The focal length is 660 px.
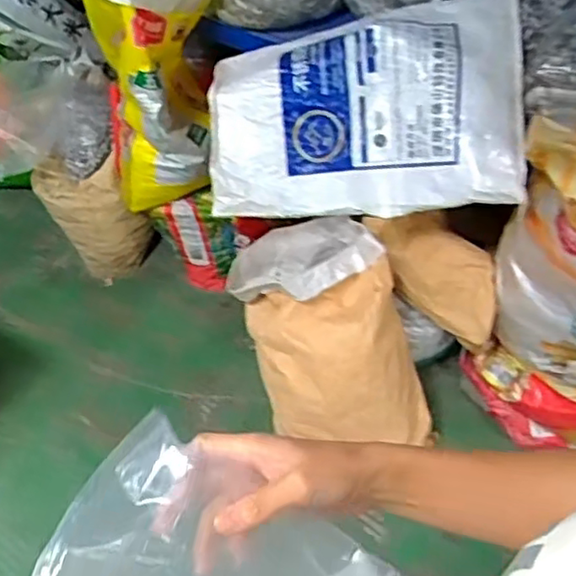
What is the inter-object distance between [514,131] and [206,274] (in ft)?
2.748

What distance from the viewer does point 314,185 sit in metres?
1.234

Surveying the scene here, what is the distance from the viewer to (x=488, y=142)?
114.7cm

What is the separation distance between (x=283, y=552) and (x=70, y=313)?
1.312m

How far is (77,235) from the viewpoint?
1713mm

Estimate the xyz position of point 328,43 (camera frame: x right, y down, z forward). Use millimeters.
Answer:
(75, -456, 1222)

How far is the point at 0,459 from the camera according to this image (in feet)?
4.809

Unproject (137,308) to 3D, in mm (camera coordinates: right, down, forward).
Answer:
(-383, 50, 1671)

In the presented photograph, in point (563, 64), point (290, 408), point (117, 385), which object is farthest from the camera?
point (117, 385)

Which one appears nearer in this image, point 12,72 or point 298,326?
point 298,326

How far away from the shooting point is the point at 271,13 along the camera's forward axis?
4.522ft

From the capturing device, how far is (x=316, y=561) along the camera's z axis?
0.442 meters

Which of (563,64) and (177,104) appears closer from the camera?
(563,64)

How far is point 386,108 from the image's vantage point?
3.986ft

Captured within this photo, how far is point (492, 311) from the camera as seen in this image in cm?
130.0

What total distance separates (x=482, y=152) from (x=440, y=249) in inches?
10.91

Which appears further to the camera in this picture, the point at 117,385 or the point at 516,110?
the point at 117,385

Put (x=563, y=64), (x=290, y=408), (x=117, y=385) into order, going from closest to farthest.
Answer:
(x=563, y=64)
(x=290, y=408)
(x=117, y=385)

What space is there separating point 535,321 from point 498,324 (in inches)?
3.76

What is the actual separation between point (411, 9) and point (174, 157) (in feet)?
1.968

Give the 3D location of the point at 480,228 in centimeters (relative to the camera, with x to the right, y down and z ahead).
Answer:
(38.7, -12.0, 135.1)

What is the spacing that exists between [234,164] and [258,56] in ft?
0.829

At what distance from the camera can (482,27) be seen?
1.208m
